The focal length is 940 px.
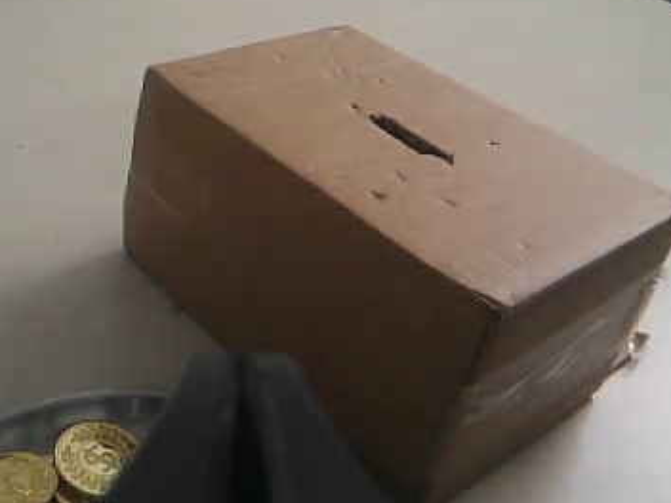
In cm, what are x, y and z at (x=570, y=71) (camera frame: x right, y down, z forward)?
(18.7, -14.5, 76.6)

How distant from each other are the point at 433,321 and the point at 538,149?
11.6 centimetres

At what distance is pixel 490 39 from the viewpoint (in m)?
0.795

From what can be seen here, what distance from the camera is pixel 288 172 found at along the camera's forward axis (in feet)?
1.154

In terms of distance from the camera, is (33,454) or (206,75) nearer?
(33,454)

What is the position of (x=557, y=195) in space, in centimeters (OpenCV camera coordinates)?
(8.5, -2.2, 37.3)

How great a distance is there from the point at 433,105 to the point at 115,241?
0.173 meters

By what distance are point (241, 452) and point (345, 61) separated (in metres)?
0.363

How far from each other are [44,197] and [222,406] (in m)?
0.414

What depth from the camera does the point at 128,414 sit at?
365 mm

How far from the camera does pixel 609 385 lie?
457 millimetres

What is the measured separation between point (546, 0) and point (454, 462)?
65.1 cm

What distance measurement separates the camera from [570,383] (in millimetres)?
403

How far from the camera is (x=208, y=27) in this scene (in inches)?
28.08

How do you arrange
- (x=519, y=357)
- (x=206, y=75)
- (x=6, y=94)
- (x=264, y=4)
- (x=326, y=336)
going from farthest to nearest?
(x=264, y=4)
(x=6, y=94)
(x=206, y=75)
(x=326, y=336)
(x=519, y=357)

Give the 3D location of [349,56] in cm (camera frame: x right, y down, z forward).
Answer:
(0.7, -9.5, 45.1)

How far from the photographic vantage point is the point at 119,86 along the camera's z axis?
60.4cm

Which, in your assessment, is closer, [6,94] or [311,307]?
[311,307]

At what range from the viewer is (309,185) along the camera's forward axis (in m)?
0.346

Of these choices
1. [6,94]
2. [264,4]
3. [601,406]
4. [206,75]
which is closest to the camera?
[206,75]

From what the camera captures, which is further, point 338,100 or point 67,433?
point 338,100

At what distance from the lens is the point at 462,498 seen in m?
0.382

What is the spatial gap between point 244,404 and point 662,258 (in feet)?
1.078
